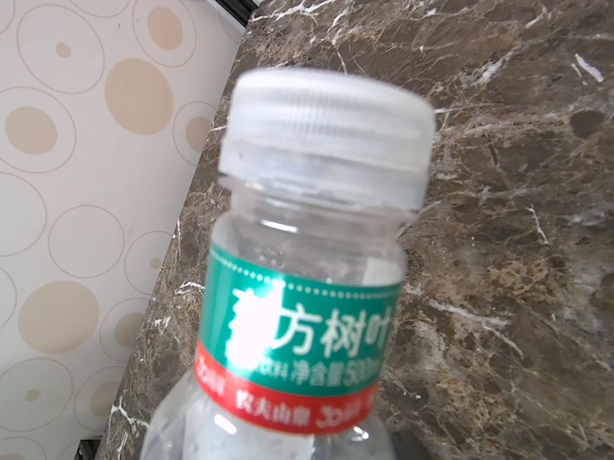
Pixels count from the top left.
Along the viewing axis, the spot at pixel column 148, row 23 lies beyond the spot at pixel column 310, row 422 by 0.495 metres.
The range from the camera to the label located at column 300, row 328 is 0.060 metres.
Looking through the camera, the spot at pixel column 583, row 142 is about 0.228 metres away.
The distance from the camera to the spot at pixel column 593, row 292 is 0.201 metres.
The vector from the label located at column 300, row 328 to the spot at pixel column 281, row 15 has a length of 0.560 metres.
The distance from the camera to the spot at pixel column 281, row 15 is 0.531 metres.
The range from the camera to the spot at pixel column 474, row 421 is 0.215 metres.
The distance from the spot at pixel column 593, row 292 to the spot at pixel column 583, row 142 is 0.084 metres.
